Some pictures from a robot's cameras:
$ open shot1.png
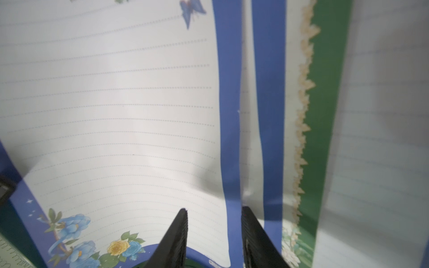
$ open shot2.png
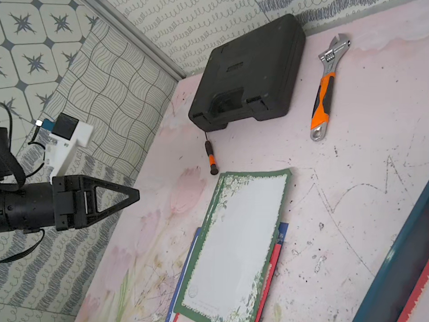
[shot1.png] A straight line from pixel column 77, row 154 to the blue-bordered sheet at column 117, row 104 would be 0.05 metres long.
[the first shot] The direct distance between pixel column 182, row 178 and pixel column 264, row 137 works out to 0.07 metres.
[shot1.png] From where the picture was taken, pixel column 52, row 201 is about 0.11 metres away.
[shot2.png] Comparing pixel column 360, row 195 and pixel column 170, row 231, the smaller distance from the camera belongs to pixel column 360, row 195.
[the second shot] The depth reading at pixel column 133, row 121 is 0.90 metres.
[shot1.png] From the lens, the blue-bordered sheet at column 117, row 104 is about 0.09 metres away.
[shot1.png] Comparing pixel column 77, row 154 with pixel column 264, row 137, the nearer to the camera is pixel column 264, row 137.
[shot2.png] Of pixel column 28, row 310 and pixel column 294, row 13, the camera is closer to pixel column 294, row 13.
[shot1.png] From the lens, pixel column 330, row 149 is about 0.06 metres away.
